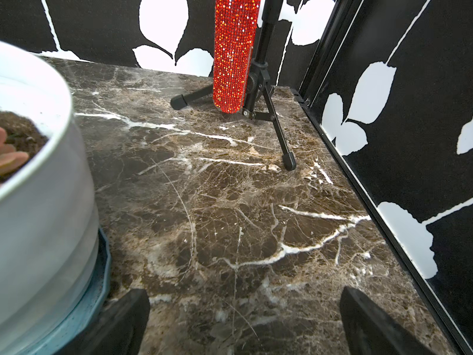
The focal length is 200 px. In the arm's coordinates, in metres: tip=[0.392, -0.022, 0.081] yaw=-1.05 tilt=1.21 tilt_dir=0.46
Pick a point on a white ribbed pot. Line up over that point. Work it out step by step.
White ribbed pot: at (30, 242)
Going straight down, the gripper lands at: (225, 324)
Offset right in the picture ≈ -0.078 m
Offset up in the picture ≈ 0.003 m
Picture right, in the arm's axes = (cos(yaw), sin(yaw)) = (cos(-1.05), sin(-1.05)) = (0.498, -0.867)
Picture up, in the arm's axes = (-sin(yaw), cos(yaw)) = (0.867, 0.498)
Move = offset right × picture right + offset up × picture up = -0.078 × (0.498, -0.867) + 0.003 × (0.867, 0.498) = (-0.036, 0.069) m
New position = tip + move = (0.392, -0.022) + (-0.036, 0.069) = (0.356, 0.047) m
Length of the move = √((-0.036)² + 0.069²) = 0.078 m
Lined up to begin with (within 0.02 m)? 0.078 ≥ 0.02, so no
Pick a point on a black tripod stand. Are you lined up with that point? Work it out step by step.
Black tripod stand: at (259, 86)
Going straight down, the gripper lands at: (225, 324)
Offset right in the picture ≈ 0.020 m
Offset up in the picture ≈ 0.233 m
Picture right, in the arm's axes = (cos(yaw), sin(yaw)) = (cos(-1.05), sin(-1.05)) = (0.498, -0.867)
Picture up, in the arm's axes = (-sin(yaw), cos(yaw)) = (0.867, 0.498)
Move = offset right × picture right + offset up × picture up = 0.020 × (0.498, -0.867) + 0.233 × (0.867, 0.498) = (0.212, 0.099) m
New position = tip + move = (0.392, -0.022) + (0.212, 0.099) = (0.604, 0.077) m
Length of the move = √(0.212² + 0.099²) = 0.234 m
Lined up (within 0.02 m)? 0.234 ≥ 0.02, so no
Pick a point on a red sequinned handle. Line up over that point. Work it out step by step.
Red sequinned handle: at (235, 12)
Going straight down, the gripper lands at: (225, 324)
Offset right in the picture ≈ -0.021 m (measured parallel to the ground, though from here the point appears right of the landing spot)
Offset up in the picture ≈ 0.180 m
Picture right, in the arm's axes = (cos(yaw), sin(yaw)) = (cos(-1.05), sin(-1.05)) = (0.498, -0.867)
Picture up, in the arm's axes = (-sin(yaw), cos(yaw)) = (0.867, 0.498)
Move = offset right × picture right + offset up × picture up = -0.021 × (0.498, -0.867) + 0.180 × (0.867, 0.498) = (0.146, 0.108) m
New position = tip + move = (0.392, -0.022) + (0.146, 0.108) = (0.538, 0.086) m
Length of the move = √(0.146² + 0.108²) = 0.182 m
Lined up to begin with (within 0.02 m)? 0.182 ≥ 0.02, so no
